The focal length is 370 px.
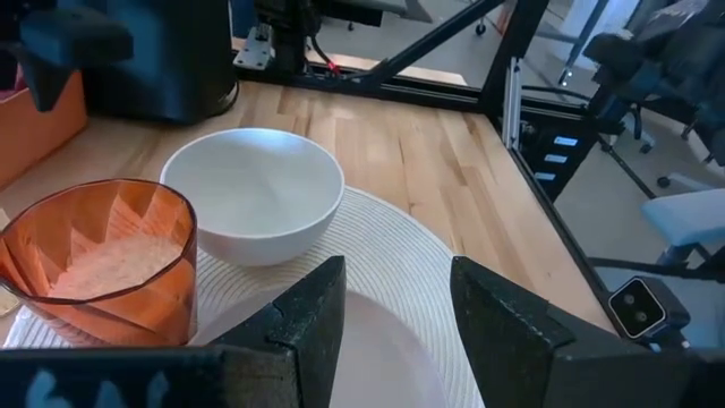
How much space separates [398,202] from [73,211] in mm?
308

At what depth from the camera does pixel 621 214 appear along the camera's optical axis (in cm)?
218.7

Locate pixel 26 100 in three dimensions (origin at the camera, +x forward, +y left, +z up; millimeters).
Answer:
(338, 316, 100)

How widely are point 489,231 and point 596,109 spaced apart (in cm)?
47.2

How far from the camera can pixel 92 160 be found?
396 mm

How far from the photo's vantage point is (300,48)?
0.592m

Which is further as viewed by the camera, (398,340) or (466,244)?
(466,244)

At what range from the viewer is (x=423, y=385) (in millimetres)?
273

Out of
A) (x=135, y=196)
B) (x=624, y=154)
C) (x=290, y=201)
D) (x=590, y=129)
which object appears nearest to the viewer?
(x=135, y=196)

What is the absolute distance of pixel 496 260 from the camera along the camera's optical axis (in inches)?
15.57

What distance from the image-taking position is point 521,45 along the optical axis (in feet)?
1.965

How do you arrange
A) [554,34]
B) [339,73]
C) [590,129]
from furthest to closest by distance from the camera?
1. [554,34]
2. [590,129]
3. [339,73]

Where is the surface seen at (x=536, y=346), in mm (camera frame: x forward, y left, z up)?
(62, -29, -24)

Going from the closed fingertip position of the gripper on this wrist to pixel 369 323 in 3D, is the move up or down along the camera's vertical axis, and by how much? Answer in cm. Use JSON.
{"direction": "down", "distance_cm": 7.5}

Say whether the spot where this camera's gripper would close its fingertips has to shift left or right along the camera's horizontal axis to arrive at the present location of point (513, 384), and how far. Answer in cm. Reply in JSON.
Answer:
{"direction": "right", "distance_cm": 1.8}

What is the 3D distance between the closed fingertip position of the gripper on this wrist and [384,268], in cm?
24.8

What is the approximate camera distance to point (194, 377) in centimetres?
3.6

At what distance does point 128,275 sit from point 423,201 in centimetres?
31.5

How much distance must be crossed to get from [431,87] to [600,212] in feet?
6.497

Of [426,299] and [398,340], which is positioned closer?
[398,340]

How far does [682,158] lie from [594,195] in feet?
4.590

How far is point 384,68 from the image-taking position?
61.8 cm

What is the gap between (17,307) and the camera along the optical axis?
26.9cm

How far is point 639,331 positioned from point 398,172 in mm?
302

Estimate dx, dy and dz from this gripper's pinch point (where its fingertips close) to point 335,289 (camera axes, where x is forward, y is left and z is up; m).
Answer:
(-0.024, 0.017, 0.000)

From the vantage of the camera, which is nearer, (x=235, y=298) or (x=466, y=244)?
(x=235, y=298)

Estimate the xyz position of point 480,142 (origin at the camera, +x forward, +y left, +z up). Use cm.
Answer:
(59.1, -18.6, 10.6)
